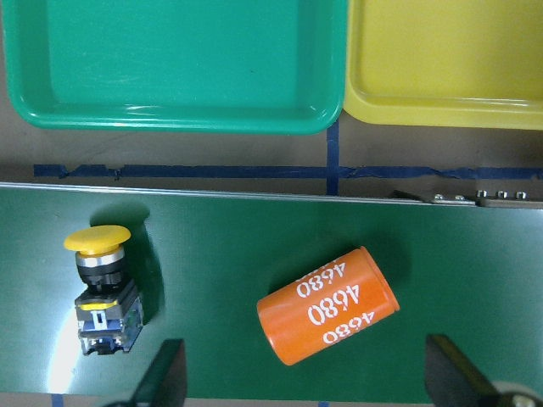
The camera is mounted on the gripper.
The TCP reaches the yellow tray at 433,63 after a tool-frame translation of 117 mm to the right, 153 mm up and 178 mm forward.
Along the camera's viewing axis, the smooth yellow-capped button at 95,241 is 242 mm out.
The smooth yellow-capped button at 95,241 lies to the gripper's left.
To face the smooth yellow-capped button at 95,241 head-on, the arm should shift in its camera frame up.
